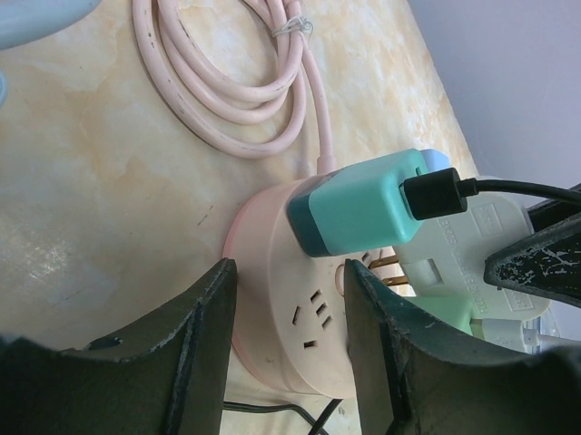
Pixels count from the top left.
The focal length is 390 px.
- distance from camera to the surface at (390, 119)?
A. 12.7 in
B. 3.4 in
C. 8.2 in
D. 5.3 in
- A
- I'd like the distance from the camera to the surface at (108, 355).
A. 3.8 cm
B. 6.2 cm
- B
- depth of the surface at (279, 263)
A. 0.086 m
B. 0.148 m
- B
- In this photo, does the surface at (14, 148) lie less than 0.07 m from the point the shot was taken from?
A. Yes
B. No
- B
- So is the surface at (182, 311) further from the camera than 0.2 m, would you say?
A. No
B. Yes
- A
